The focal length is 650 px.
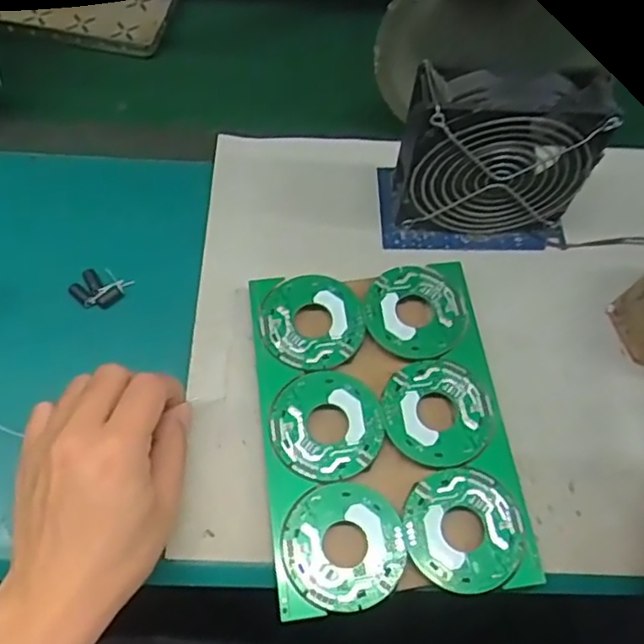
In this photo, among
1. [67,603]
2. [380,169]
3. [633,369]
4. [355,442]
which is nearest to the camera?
[67,603]

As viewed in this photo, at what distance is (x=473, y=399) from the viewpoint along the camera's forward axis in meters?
0.411

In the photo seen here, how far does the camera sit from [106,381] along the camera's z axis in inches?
13.88

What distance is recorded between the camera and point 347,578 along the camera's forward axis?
36.0 centimetres

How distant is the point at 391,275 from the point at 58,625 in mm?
284

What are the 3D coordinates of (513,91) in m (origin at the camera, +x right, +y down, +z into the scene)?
(0.113, -0.136, 0.383)

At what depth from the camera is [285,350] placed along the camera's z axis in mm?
421

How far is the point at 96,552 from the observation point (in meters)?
0.316

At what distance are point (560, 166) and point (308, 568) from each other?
293 millimetres

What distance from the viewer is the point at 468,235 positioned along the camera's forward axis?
1.566ft

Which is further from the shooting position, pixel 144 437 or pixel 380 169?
pixel 380 169

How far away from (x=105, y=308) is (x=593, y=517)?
0.342 meters

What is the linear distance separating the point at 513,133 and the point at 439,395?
0.165 meters

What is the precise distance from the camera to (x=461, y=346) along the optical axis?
427mm

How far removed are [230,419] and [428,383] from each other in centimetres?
12.9

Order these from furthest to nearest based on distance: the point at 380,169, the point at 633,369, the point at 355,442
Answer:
the point at 380,169 → the point at 633,369 → the point at 355,442

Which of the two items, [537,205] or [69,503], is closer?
[69,503]

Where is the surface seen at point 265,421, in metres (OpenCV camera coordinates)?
(-0.035, 0.062, 0.401)

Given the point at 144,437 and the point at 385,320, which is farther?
the point at 385,320

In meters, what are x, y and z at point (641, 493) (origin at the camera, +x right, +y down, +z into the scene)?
(0.203, 0.109, 0.414)

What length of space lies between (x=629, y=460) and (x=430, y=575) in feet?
0.493

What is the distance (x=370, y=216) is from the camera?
48.7 cm

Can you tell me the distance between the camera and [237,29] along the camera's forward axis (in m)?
0.552
